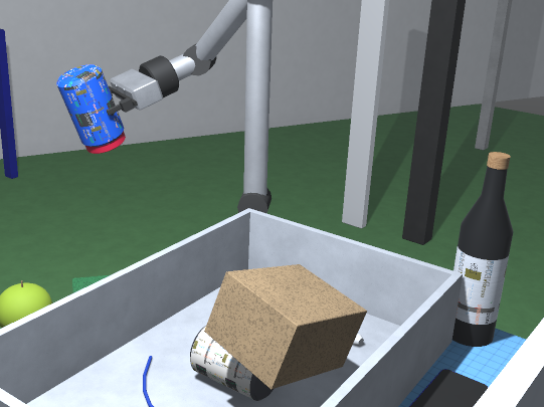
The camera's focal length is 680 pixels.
depth at the spot at (441, 159): 277.3 cm
the bottle near (483, 257) to the phone near (442, 405) straight line: 22.8 cm
far object the box near (284, 323) vs the spot at (192, 327): the spot at (192, 327)
nearer of the phone near (442, 405) and the spot at (54, 284): the phone near (442, 405)
range the box near (284, 323) to the spot at (265, 47): 55.5 cm
the bottle near (483, 257) observed depth: 101.3 cm
lens-to-spot at (435, 379) distance: 97.1 cm
true distance the spot at (435, 379) to the spot at (238, 306): 34.0 cm
